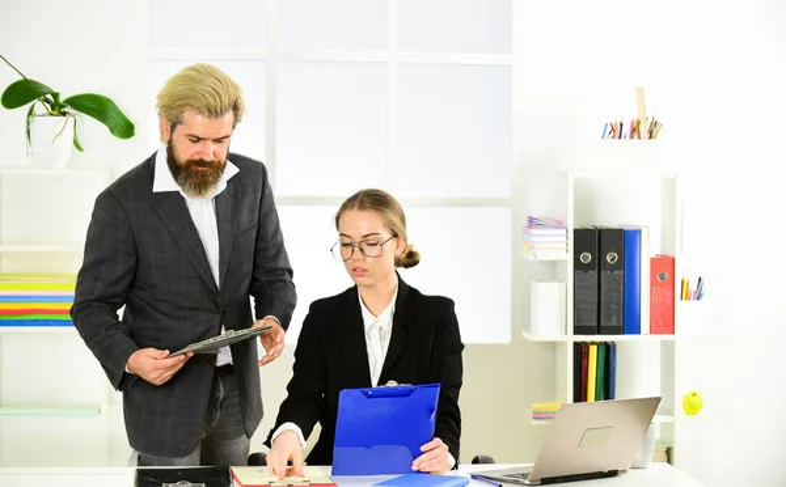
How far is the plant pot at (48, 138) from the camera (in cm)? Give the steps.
Opposite edges: (50, 115), (50, 168)
Real span ≈ 20.4 cm
Span in pixels = 168 - 115 = 53 px
Focal length ≈ 1120 px
Depth = focal length * real span / span in pixels = 1120 * 20.4 / 53 = 431.1 cm
